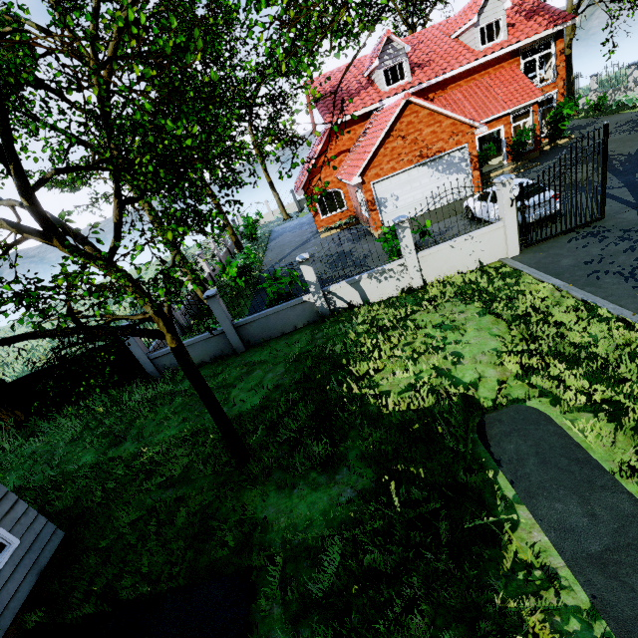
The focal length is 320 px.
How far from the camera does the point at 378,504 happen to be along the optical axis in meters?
5.05

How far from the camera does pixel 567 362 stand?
625cm

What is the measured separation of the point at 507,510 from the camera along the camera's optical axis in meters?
4.46

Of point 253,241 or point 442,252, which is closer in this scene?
point 442,252

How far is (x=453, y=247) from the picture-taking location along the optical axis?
10.5 m

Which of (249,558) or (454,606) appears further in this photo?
(249,558)

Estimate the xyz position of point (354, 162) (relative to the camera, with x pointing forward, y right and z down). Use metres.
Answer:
(17.45, 1.94, -8.54)

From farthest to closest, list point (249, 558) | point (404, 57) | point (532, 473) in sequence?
point (404, 57), point (249, 558), point (532, 473)

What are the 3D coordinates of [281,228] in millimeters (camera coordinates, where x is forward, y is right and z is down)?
(31938, -3743, -9032)

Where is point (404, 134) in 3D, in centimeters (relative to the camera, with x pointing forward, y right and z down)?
(1567, 419, -908)

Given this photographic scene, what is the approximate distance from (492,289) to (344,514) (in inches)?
292

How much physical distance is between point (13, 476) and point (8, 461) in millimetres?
1246

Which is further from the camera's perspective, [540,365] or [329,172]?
[329,172]

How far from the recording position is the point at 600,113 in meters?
24.5

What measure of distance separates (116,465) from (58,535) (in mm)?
1919

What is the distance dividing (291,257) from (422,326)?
542 inches

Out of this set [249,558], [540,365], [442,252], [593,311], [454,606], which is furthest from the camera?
[442,252]

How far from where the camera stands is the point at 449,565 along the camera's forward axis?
4.02m

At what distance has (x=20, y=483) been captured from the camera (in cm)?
908

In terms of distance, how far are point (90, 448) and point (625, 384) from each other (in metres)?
12.9

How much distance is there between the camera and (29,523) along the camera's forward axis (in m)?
6.00

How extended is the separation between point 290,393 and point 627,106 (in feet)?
109

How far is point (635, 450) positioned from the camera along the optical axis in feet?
15.0
